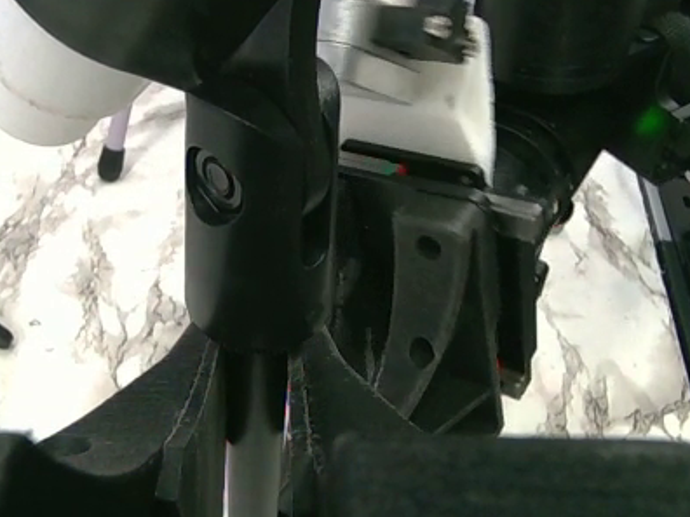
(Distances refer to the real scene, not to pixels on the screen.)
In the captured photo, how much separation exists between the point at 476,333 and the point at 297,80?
0.142 m

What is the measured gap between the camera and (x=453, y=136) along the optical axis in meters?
0.186

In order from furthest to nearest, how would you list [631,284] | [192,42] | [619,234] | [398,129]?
[619,234], [631,284], [398,129], [192,42]

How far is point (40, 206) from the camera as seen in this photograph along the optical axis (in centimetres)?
49.8

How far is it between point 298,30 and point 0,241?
45.4 cm

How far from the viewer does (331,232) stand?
104 mm

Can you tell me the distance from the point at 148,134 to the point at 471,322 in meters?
0.440

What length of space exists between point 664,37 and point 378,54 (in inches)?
5.58

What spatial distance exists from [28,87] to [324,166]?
4.3 centimetres

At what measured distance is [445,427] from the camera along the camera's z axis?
0.228 metres

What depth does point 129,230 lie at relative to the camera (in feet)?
1.612

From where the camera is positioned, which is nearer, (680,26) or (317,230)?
(317,230)

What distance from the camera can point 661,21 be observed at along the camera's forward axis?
25.1 cm

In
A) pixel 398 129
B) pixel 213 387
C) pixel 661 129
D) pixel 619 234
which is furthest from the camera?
pixel 619 234

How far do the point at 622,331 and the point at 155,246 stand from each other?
330 millimetres

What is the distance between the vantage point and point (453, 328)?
19.9 centimetres

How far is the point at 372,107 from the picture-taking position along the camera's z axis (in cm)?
18.9

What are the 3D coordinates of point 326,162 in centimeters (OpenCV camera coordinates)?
(-0.3, -1.4, 9.6)

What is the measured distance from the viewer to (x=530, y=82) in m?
0.230

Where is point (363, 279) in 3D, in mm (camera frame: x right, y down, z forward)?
(5, 6, 217)

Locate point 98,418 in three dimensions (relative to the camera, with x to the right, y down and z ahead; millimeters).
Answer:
(-31, 20, 84)

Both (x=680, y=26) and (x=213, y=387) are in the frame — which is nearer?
(x=213, y=387)

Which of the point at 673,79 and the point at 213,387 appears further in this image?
the point at 673,79
